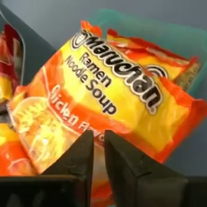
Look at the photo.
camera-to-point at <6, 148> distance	14.1 centimetres
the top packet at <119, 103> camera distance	11.4 centimetres
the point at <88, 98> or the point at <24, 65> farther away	The point at <24, 65>
